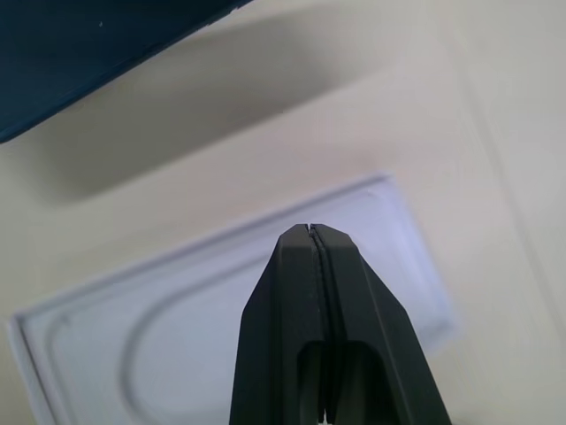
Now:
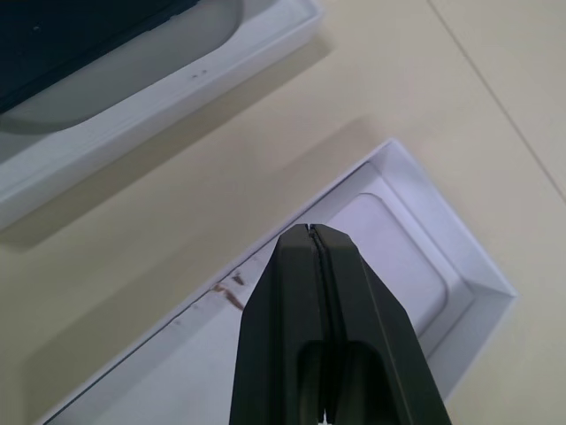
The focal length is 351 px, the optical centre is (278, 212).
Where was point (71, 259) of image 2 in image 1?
out of view
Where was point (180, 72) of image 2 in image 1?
hidden
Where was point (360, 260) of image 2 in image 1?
on the gripper
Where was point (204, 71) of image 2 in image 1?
hidden
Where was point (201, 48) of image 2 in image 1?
hidden
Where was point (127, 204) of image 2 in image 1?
out of view
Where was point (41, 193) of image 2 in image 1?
out of view
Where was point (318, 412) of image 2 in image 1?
on the gripper
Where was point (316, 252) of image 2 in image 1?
on the gripper
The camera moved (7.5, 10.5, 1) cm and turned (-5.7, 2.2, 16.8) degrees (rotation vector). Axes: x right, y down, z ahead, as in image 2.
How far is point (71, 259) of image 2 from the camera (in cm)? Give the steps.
In image 1: out of view, so can't triangulate
Estimated depth ~ 13.3 cm
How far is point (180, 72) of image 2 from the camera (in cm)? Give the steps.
In image 1: hidden, so can't triangulate
Estimated depth ~ 16.0 cm
